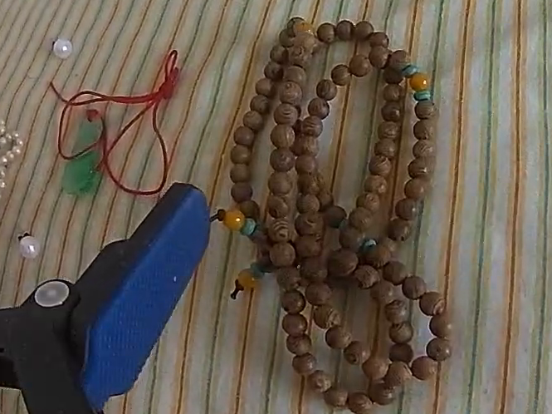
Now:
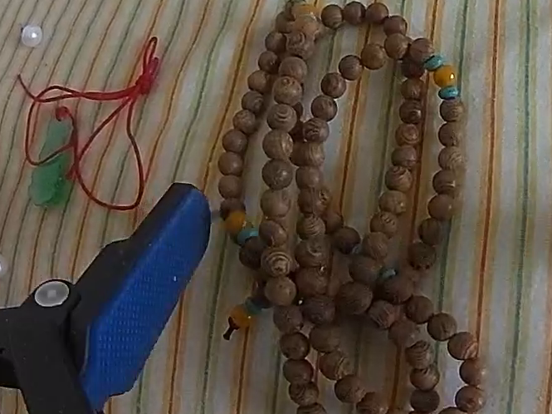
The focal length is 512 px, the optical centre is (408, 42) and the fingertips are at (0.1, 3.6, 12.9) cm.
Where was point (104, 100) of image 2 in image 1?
[130, 103]
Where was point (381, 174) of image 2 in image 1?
[366, 161]
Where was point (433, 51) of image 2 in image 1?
[410, 61]
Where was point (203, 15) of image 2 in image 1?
[217, 31]
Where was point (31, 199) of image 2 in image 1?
[64, 189]
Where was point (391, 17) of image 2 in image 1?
[375, 33]
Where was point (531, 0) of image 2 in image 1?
[496, 18]
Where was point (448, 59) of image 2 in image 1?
[423, 68]
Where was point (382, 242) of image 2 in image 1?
[366, 216]
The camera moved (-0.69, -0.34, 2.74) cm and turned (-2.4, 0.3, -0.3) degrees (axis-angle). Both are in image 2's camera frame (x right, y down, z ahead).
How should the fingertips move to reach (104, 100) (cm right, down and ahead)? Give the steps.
In image 1: (130, 103)
Lens distortion: too large to triangulate
Depth by eye ≈ 14.2 cm
Right of the camera ≈ -9.7 cm
Down from the camera ≈ 1.8 cm
From the fingertips = (right, down, depth) - fingertips = (-9.7, 1.8, 14.2) - (0.1, 3.6, 12.9) = (-9.8, -1.8, 1.3) cm
Would closing now pinch that exact spot? no
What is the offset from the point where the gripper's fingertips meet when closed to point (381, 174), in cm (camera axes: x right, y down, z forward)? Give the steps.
In image 1: (366, 161)
Lens distortion: small
With the camera's turn undone = (366, 161) rotated by (2.4, -0.3, 0.3) degrees = (363, 138)
Parallax in y = 138 - 174 = -36 px
Pixels from centre = 138 - 42 = 96 px
Depth = (focal length · move down - pixels from centre · move ahead) / parallax = (512 · (-0.34) - 96 · 2.74) / (-36) = (-174.08 - 263.04) / (-36) = -437.12 / (-36) = 12.1 cm
Right of the camera = (x - centre x) · depth / focal length = (381 - 408) · 12.1 / 512 = -0.6 cm
Down from the camera = (y - centre y) · depth / focal length = (174 - 42) · 12.1 / 512 = 3.1 cm
From the fingertips = (right, down, depth) - fingertips = (-0.6, 3.1, 12.1) - (0.1, 3.6, 12.9) = (-0.7, -0.5, -0.8) cm
Would closing now pinch that exact spot? yes
